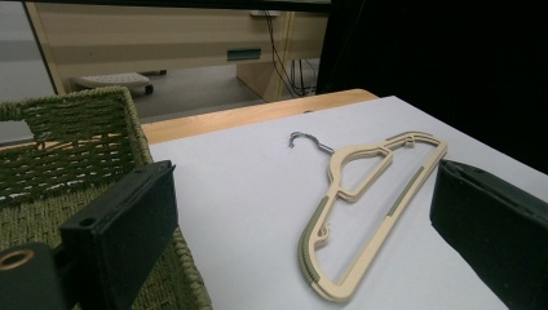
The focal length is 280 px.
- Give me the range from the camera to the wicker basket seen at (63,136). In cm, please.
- Approximately 29.3 centimetres.
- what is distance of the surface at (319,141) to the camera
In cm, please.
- It's 49.5 centimetres away.
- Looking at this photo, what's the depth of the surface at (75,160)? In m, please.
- Roughly 0.313 metres from the viewpoint.
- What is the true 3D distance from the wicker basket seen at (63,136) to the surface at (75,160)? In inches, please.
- About 1.3 inches.
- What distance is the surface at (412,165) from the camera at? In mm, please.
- Roughly 470 millimetres from the viewpoint.
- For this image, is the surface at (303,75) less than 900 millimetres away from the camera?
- no
